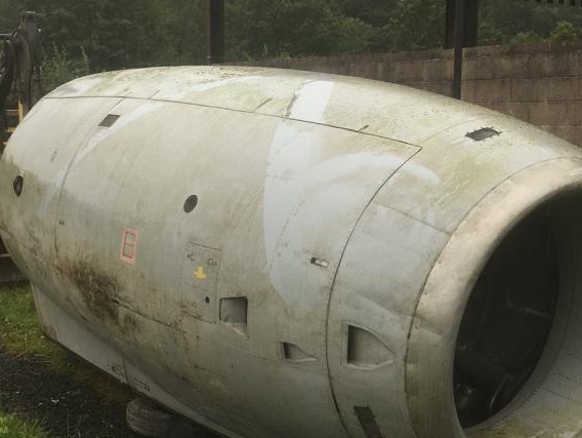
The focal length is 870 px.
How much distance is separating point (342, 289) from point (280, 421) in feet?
2.58

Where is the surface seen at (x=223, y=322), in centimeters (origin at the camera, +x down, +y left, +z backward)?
(44, 29, -368)

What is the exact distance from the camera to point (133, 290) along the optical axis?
4108 mm

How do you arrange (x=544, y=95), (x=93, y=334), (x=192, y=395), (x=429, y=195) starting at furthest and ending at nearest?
(x=544, y=95) → (x=93, y=334) → (x=192, y=395) → (x=429, y=195)

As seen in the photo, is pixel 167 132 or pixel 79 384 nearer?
pixel 167 132

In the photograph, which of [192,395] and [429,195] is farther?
[192,395]

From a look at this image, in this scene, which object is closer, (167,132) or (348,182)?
(348,182)

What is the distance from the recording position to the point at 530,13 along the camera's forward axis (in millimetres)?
50302

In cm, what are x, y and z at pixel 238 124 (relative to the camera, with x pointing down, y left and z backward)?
(-44, 25, -407)

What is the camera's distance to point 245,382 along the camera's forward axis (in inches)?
146

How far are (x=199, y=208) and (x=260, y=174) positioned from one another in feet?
1.10

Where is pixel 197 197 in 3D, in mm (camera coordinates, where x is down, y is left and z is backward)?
(-95, 419, -3885)

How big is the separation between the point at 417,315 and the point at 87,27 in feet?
165

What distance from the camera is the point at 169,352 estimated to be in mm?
4024

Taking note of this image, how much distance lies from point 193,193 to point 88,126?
1261 mm

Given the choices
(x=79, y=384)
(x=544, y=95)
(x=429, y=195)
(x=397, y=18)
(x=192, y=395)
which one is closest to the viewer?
(x=429, y=195)

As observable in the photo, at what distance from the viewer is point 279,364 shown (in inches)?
139

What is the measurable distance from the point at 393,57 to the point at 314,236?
7.24 metres

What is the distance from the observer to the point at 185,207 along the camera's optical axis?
391 centimetres

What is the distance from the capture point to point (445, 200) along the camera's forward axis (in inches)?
129

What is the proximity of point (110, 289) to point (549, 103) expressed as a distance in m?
5.96

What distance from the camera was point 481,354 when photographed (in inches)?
175

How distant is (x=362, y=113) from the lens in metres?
3.85
